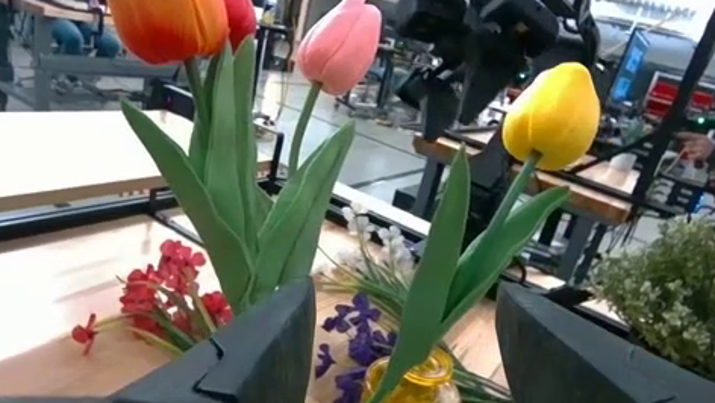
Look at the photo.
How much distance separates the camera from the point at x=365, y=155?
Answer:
roughly 466.7 cm
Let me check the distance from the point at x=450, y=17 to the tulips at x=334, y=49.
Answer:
roughly 29.1 cm
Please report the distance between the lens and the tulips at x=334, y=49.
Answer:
roughly 21.5 cm
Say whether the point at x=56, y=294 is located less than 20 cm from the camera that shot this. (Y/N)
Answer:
N
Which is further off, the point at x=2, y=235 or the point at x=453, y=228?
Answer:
the point at x=2, y=235
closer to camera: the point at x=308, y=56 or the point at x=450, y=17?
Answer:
the point at x=308, y=56
